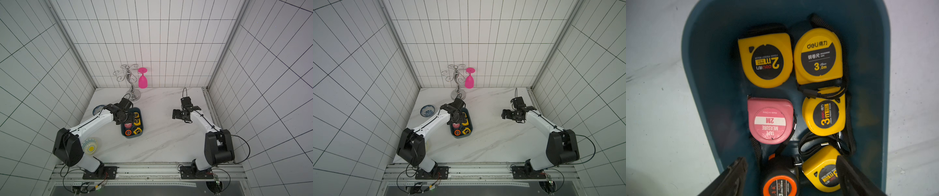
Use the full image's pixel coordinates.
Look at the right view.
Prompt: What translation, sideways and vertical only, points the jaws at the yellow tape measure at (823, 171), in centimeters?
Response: right 5.0 cm and down 6.3 cm

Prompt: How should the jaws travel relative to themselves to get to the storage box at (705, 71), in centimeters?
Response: left 7.3 cm, up 6.4 cm and forward 3.6 cm

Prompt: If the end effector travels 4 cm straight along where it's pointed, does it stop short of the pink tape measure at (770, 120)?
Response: yes

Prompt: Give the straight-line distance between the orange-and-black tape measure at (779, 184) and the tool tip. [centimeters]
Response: 7.2 cm

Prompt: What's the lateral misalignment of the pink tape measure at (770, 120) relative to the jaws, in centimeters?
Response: left 2.2 cm

